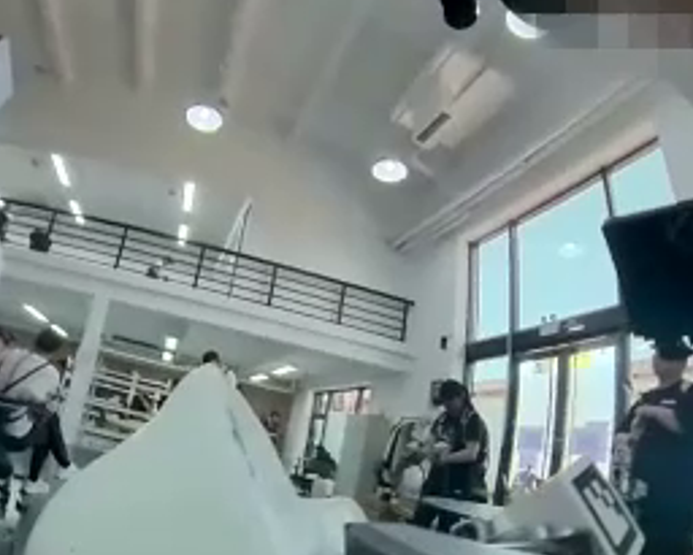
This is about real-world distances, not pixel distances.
The distance of the point at (420, 361) from the point at (71, 14) is about 7.8 metres.
The distance of the point at (483, 334) from the point at (231, 144) is about 5.2 metres.
The distance of the point at (309, 117) from the point at (515, 350) is about 4.7 metres.
As far as I can tell, the point at (515, 350) is 5.9 metres from the camera.
Looking through the camera, the point at (41, 350) is about 2.1 metres away.
Along the camera's viewing axis, the point at (231, 144) is 7.0 metres out.
Looking through the camera, the point at (420, 361) is about 7.2 metres away.
The distance between the camera and the point at (309, 117) comes out to 6.8 metres.
